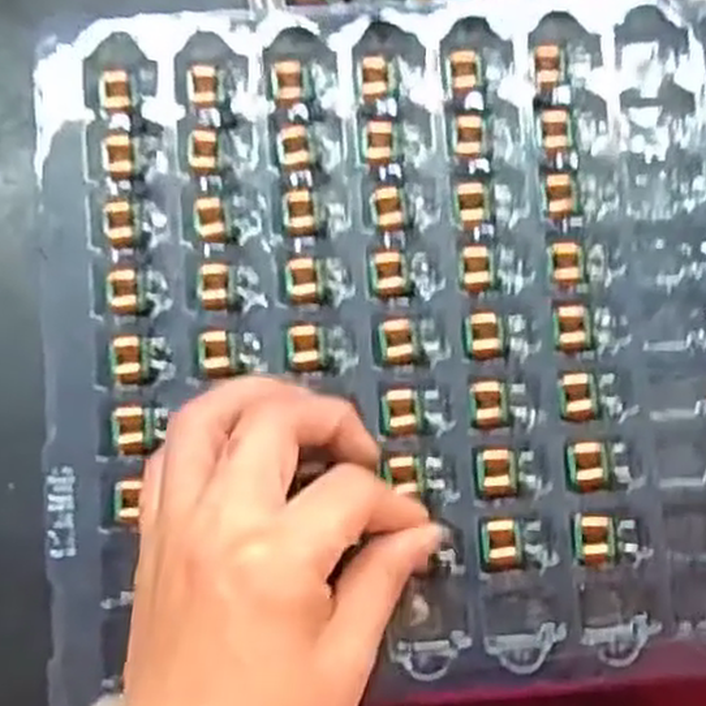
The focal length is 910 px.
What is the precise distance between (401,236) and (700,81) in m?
0.12

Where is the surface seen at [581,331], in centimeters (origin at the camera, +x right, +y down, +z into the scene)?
(8.0, -0.7, 31.1)

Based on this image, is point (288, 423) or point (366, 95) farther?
point (366, 95)

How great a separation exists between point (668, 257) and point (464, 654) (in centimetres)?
15.6

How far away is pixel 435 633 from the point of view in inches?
11.84

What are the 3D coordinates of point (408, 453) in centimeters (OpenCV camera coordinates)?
(1.9, 3.4, 30.6)

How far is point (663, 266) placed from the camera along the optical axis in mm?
319

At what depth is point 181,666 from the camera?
24.6cm

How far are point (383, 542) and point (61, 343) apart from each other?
5.19 inches

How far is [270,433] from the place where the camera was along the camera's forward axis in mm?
269

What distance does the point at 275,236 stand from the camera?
1.057 feet

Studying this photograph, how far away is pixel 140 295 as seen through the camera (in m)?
0.32

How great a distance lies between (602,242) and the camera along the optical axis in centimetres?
31.6

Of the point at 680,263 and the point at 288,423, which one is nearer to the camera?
the point at 288,423

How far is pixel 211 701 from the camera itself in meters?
0.24

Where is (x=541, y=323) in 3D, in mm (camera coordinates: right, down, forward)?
(65, -10, 309)

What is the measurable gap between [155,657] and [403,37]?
220 mm

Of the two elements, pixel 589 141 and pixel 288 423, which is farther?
pixel 589 141

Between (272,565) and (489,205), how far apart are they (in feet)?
0.50

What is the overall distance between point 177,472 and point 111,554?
0.181 feet

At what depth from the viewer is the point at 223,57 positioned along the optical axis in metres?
0.34
